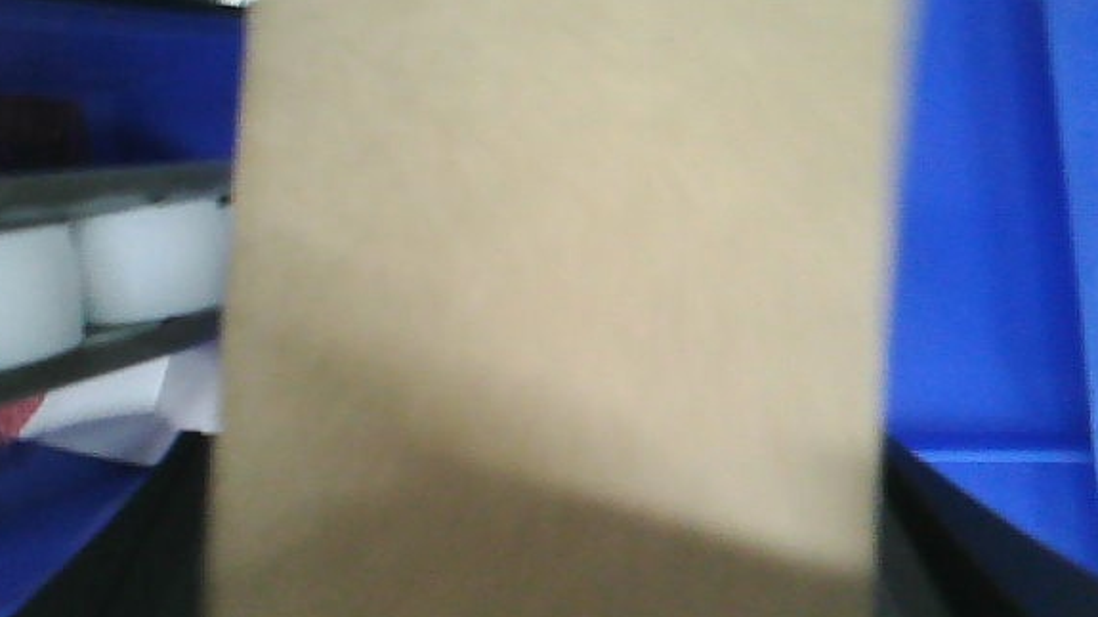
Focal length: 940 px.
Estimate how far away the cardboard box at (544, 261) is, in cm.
7.8
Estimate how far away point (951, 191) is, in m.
0.258
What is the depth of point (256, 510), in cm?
7.8
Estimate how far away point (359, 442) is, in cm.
7.8
